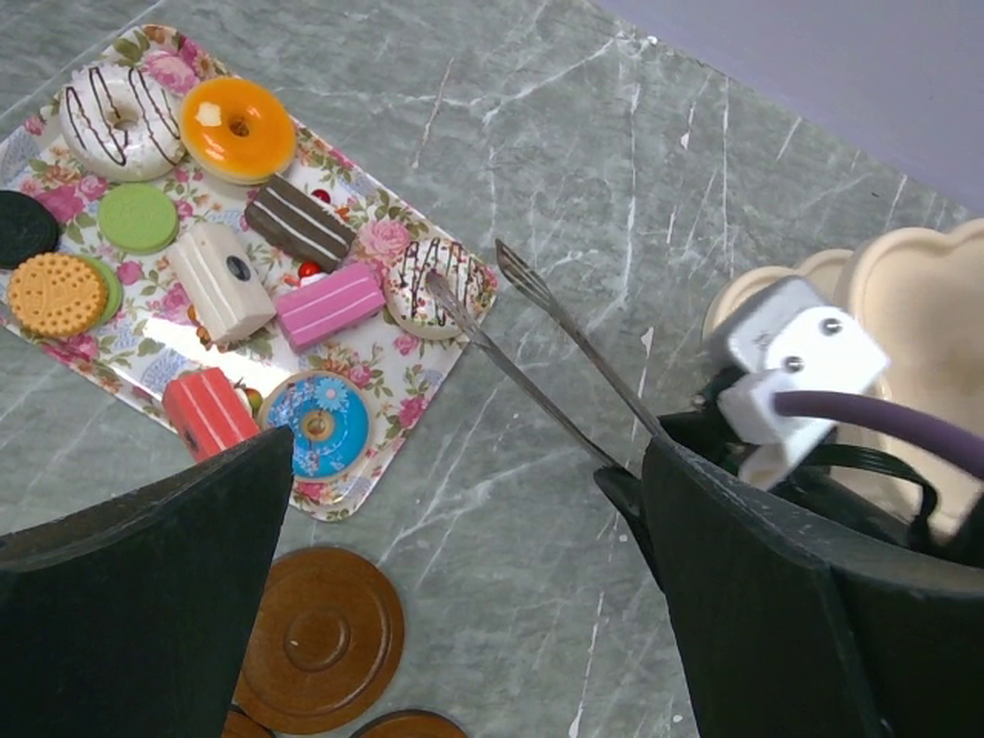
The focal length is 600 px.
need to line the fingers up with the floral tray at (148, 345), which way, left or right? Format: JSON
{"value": "left"}
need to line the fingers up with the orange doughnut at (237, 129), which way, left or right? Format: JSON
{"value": "left"}
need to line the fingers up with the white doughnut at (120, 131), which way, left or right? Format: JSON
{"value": "left"}
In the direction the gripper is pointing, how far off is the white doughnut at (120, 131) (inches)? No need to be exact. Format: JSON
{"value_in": 10}
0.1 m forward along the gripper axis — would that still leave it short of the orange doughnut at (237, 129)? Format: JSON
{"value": true}
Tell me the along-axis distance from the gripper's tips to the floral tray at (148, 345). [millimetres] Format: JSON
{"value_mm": 164}
